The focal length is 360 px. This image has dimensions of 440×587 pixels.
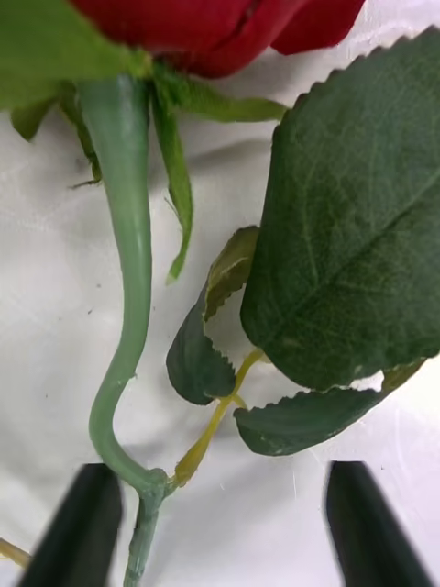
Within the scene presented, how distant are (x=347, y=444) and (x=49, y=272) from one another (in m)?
0.099

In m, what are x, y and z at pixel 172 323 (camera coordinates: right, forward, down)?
(-0.011, 0.090, 0.007)

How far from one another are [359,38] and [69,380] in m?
0.101

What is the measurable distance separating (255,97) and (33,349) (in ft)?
0.252

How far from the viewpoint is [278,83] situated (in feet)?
0.243

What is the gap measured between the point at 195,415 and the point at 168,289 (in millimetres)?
38

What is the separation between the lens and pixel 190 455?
0.105m

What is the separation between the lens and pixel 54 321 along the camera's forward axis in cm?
8.5

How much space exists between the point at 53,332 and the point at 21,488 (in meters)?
0.051

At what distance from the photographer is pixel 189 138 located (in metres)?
0.075

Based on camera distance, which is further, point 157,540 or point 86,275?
point 157,540

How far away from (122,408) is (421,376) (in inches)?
3.41

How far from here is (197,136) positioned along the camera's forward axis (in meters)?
0.075

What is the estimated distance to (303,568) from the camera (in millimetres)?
131

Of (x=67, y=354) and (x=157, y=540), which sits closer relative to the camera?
(x=67, y=354)

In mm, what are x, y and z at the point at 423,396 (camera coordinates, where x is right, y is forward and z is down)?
(63, 108, 31)

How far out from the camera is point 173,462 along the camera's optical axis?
0.347 feet

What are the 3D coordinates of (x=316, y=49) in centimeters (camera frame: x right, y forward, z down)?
(2.1, 7.3, -5.0)

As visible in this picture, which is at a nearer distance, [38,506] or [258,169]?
[258,169]

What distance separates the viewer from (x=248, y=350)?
0.095m

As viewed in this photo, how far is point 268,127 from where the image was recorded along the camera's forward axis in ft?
0.251
